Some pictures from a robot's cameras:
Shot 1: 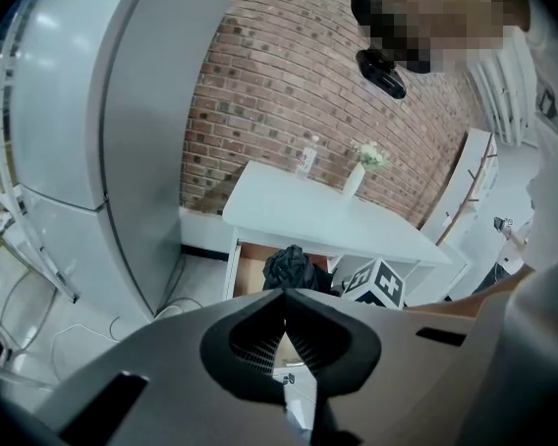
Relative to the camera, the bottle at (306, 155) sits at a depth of 25 inches.
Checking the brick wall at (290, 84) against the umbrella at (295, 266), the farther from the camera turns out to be the brick wall.
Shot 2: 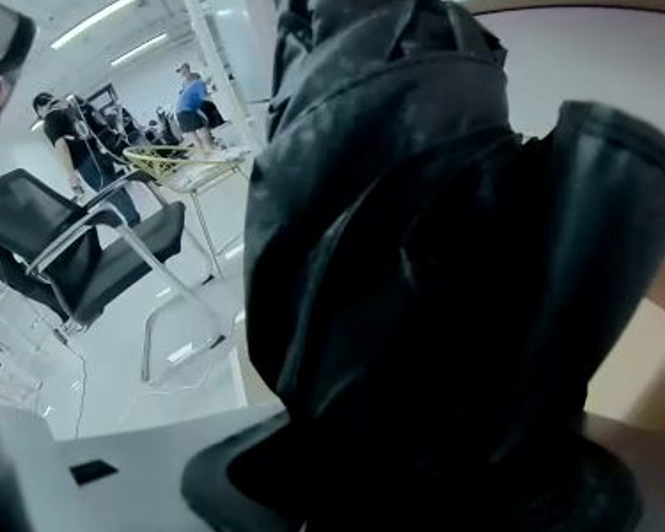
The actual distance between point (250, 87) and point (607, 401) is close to 33 inches.
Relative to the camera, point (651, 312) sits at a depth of 5 inches.
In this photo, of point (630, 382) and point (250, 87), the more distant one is point (250, 87).
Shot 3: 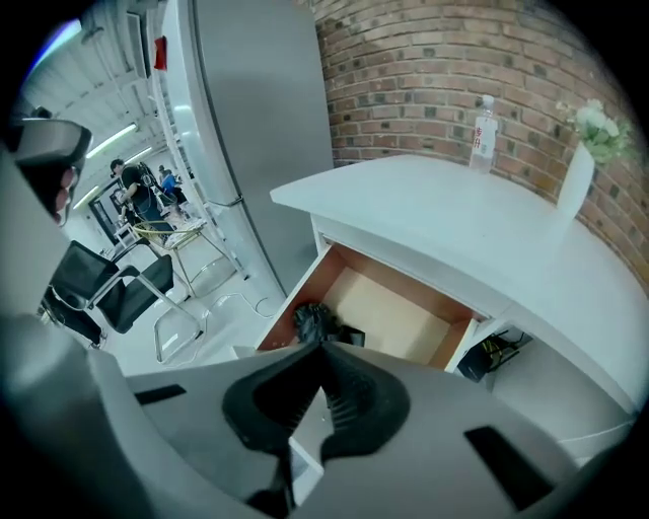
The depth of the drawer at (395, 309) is 12 inches.
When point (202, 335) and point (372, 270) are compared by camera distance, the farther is point (202, 335).
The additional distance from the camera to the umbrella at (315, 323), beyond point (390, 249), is 4 inches.
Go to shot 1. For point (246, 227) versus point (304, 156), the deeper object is point (304, 156).
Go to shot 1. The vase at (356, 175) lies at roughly 28 inches from the camera.
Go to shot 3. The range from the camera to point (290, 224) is 25 inches.
